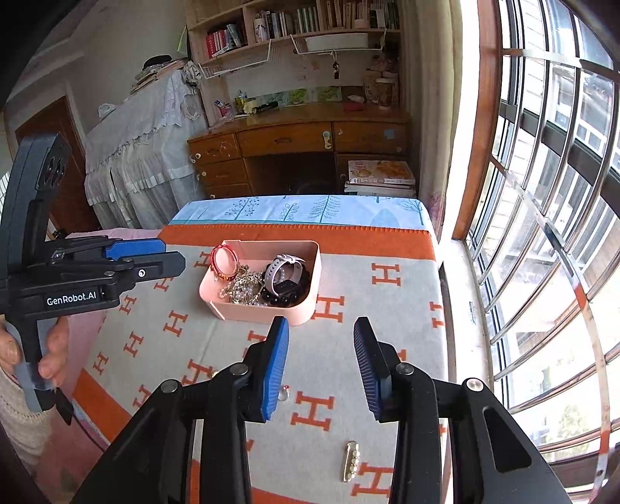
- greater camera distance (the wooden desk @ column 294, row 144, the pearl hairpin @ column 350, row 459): The wooden desk.
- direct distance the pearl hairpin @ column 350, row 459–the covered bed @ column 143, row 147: 1762 mm.
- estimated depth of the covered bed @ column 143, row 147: 1079 mm.
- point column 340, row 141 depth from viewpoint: 996 mm.
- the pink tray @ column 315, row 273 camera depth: 344 mm.
